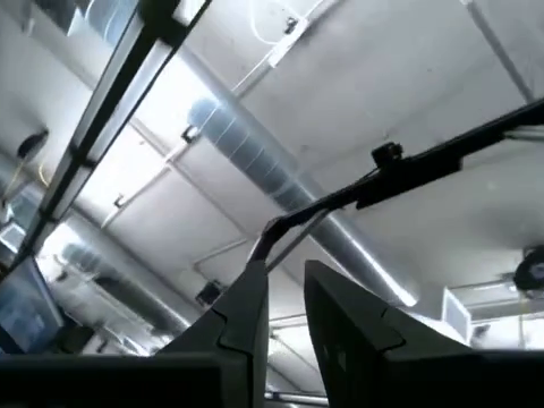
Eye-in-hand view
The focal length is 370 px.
<question>Point (124, 227) — depth?</question>
<answer>Approximately 164.3 cm</answer>
<question>Point (204, 107) — depth?</question>
<answer>Approximately 109.5 cm</answer>
<question>Point (90, 62) — depth?</question>
<answer>Approximately 115.4 cm</answer>
<question>Point (288, 105) — depth?</question>
<answer>Approximately 108.8 cm</answer>
<question>Point (162, 135) — depth?</question>
<answer>Approximately 122.0 cm</answer>
<question>Point (271, 45) — depth?</question>
<answer>Approximately 97.2 cm</answer>
<question>Judge whether point (345, 158) lies more than 300 cm away from the camera. (yes/no)</question>
<answer>No</answer>
